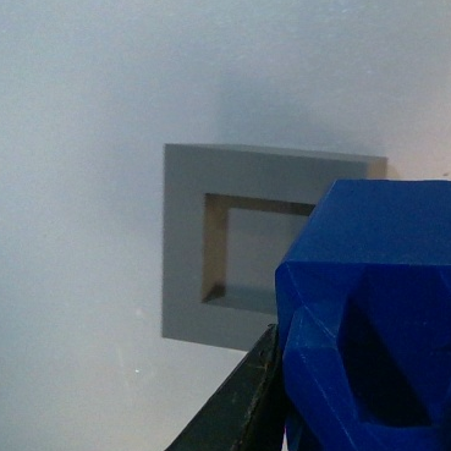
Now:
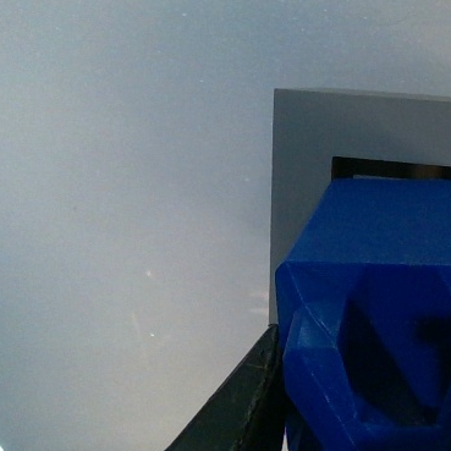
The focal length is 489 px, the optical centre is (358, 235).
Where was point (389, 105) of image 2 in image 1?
[246, 157]
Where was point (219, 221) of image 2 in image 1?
[156, 249]
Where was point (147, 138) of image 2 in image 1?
[102, 180]
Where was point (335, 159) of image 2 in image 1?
[210, 195]
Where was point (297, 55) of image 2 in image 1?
[219, 118]
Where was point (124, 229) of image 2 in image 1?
[80, 253]
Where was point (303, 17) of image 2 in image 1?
[224, 89]
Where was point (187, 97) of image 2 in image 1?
[135, 148]
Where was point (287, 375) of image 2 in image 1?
on the gripper
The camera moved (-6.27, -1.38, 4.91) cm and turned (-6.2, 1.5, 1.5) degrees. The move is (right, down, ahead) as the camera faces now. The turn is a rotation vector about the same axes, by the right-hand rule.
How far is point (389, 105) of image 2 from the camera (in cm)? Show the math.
In image 1: (246, 157)
Lens distortion: small
Without the rotation = (246, 157) rotated by (6.2, -1.5, -1.5) degrees = (227, 104)
Shift in x = 227 - 389 = -162 px
Pixels from centre = 227 - 358 = -131 px
Depth = (focal length * move right - pixels from centre * move ahead) / shift = (489 * (-6.27) - (-131) * 4.91) / (-162) = (-3066.03 - (-643.21)) / (-162) = -2422.82 / (-162) = 15.0 cm
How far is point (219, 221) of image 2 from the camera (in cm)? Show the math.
In image 1: (156, 249)
Lens distortion: small
Without the rotation = (156, 249) rotated by (6.2, -1.5, -1.5) degrees = (140, 201)
Shift in x = 140 - 219 = -79 px
Pixels from centre = 140 - 358 = -218 px
Depth = (focal length * move right - pixels from centre * move ahead) / shift = (489 * (-6.27) - (-218) * 4.91) / (-79) = (-3066.03 - (-1070.38)) / (-79) = -1995.65 / (-79) = 25.3 cm
